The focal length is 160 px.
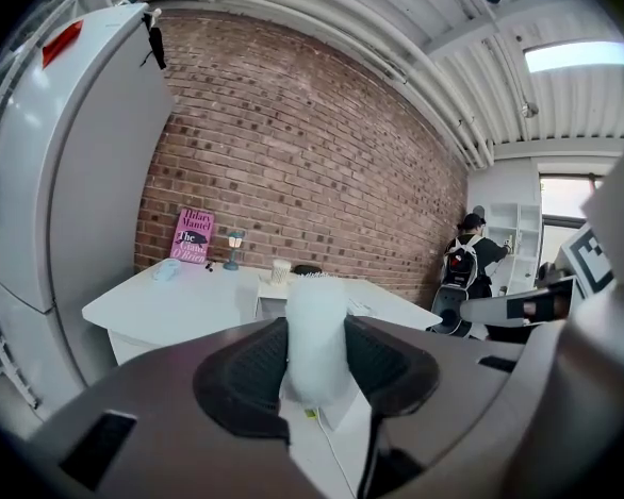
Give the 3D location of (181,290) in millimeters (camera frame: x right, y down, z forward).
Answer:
(-402, 132, 413)

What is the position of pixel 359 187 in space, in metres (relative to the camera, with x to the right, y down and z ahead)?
(0.326, -0.425, 1.033)

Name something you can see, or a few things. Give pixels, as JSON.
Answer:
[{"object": "backpack", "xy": [465, 265]}]

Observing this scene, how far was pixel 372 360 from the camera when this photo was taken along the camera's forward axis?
0.218 ft

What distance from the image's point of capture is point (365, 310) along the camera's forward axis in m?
0.51

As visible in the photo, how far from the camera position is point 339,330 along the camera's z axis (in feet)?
0.31

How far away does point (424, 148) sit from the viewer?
1276mm

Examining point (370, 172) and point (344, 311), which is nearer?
point (344, 311)

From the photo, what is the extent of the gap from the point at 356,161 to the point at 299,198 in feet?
1.63

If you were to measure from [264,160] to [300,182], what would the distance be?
0.772 feet

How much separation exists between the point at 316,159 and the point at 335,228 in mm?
447

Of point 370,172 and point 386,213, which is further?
point 386,213

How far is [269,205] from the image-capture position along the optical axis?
0.83 meters

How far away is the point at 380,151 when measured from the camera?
3.468 feet

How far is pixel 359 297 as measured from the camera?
2.461 feet

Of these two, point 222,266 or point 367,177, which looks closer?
point 222,266

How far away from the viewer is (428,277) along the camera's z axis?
1614 millimetres

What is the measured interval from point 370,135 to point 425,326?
4.108ft
